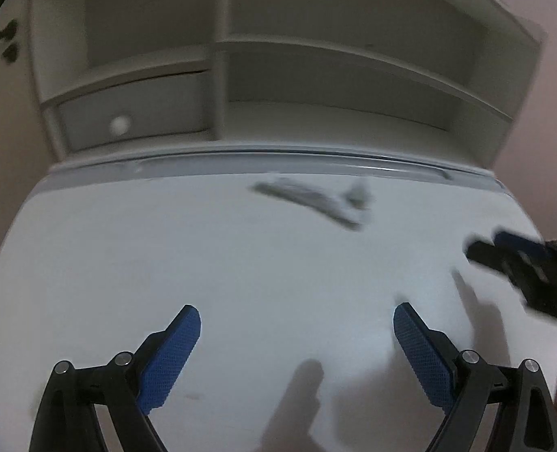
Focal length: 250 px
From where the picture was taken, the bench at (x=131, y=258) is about 0.173 metres away.
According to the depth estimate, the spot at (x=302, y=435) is 0.104 metres from the camera.
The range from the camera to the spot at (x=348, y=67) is 0.351 metres.
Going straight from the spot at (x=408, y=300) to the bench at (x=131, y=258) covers 0.219 metres.
